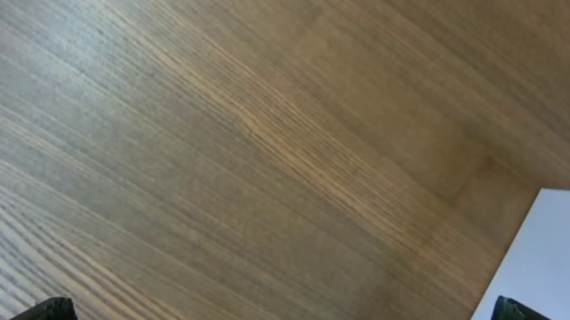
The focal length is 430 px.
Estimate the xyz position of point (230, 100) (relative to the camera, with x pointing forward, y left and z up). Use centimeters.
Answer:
(28.6, 3.6, 3.9)

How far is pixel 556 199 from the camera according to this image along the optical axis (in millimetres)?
314

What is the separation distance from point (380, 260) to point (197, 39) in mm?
197

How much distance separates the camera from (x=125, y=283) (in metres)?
0.271

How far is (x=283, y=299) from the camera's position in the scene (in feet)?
0.957

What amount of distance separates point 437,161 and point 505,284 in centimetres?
10.2

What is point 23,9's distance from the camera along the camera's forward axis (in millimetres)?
261

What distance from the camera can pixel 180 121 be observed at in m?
0.279

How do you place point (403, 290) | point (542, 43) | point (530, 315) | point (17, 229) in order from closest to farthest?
point (530, 315) < point (17, 229) < point (403, 290) < point (542, 43)

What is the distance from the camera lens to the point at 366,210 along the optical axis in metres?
0.304

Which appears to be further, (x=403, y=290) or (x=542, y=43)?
(x=542, y=43)

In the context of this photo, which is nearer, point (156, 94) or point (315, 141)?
point (156, 94)

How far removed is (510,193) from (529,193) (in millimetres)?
17

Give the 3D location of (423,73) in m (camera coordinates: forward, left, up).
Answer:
(0.313, -0.100, 0.062)

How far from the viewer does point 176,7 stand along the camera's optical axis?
27.9cm

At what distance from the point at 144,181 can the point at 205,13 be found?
116 millimetres

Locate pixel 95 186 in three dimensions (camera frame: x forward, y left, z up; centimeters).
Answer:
(26.8, 11.9, -1.7)

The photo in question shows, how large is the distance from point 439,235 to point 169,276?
19.2cm

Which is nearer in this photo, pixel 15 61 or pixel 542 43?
pixel 15 61

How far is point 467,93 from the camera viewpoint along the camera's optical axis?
320mm

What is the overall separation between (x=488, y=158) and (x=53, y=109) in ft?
0.992

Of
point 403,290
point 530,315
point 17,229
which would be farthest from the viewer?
point 403,290

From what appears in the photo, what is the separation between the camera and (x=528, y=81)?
1.086 feet
